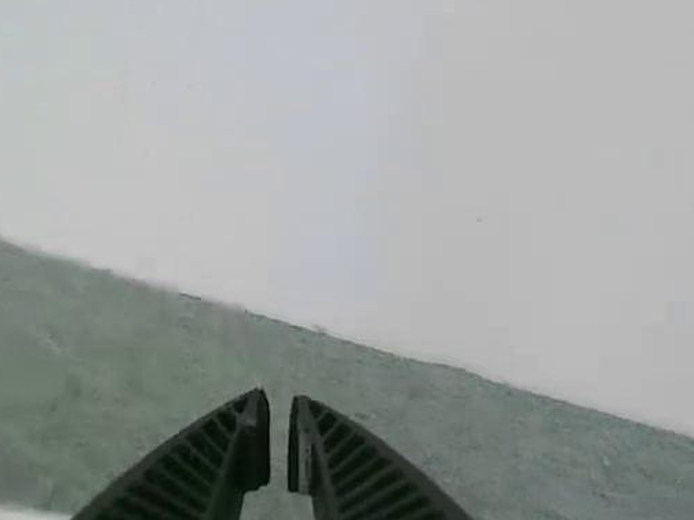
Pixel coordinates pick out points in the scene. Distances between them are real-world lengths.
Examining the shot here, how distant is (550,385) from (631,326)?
0.249ft

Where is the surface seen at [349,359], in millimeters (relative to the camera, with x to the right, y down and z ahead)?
(2, 73, 453)

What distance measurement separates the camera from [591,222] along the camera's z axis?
44.9cm

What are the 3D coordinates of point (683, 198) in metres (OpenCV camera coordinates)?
(0.227, -0.041, 0.432)

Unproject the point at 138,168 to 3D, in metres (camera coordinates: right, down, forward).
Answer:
(-0.163, -0.072, 0.483)

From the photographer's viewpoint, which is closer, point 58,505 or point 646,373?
point 58,505

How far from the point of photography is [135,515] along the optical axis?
0.289 feet

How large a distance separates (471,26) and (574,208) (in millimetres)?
144

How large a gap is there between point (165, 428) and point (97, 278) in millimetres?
182

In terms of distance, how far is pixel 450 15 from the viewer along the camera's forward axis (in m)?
0.414

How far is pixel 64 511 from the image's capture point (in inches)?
11.34

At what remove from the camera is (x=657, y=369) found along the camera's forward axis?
0.475 meters

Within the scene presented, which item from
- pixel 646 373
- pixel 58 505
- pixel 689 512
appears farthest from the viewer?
pixel 646 373

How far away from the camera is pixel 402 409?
0.415 meters

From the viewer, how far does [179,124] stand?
1.534 feet

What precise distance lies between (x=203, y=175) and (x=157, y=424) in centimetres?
20.6

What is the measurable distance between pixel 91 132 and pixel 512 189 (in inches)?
12.59

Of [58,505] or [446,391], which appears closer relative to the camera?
[58,505]

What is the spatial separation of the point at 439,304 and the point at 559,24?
8.37 inches

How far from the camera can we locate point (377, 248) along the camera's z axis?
48.2cm

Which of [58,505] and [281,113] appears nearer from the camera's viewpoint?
[58,505]

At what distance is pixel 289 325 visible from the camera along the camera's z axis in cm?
48.1

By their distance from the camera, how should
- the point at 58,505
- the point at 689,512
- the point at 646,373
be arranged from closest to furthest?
the point at 58,505 < the point at 689,512 < the point at 646,373
